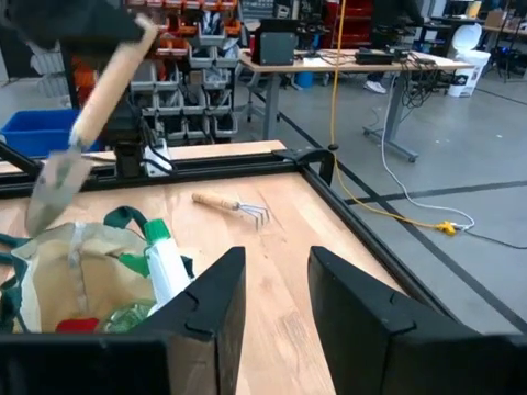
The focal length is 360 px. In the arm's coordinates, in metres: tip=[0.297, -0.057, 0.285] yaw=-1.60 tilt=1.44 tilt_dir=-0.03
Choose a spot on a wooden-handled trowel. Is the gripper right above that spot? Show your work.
Wooden-handled trowel: pixel (97, 110)
Where the gripper would land: below the picture
Error right in the picture ≈ -0.111 m
Error up in the picture ≈ 0.155 m
Picture right, in the arm's axes = (cos(yaw), sin(yaw)) = (cos(-1.60), sin(-1.60)) = (-0.029, -1.000)
Picture up, in the arm's axes = (-sin(yaw), cos(yaw)) = (1.000, -0.029)
Move = error right × picture right + error up × picture up = -0.111 × (-0.029, -1.000) + 0.155 × (1.000, -0.029) = (0.158, 0.107) m
New position = tip + move = (0.297, -0.057) + (0.158, 0.107) = (0.455, 0.050) m
Distance to move = √(0.158² + 0.107²) = 0.191 m
Lined up (within 0.02 m)? 0.191 ≥ 0.02, so no
